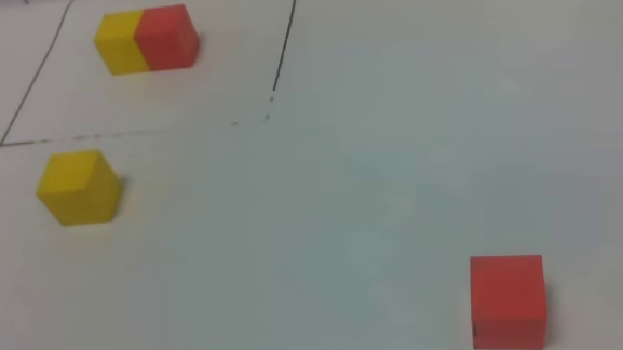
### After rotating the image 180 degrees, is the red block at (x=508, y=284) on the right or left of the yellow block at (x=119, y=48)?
Left.

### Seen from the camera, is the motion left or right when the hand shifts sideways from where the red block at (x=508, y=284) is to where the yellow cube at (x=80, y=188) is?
Left.

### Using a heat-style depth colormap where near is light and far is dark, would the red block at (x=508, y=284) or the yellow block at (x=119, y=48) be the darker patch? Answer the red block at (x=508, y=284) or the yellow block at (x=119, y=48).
The yellow block.

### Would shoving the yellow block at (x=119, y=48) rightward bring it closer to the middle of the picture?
Yes.

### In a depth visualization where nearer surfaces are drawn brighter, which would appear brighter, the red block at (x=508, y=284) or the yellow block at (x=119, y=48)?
The red block.

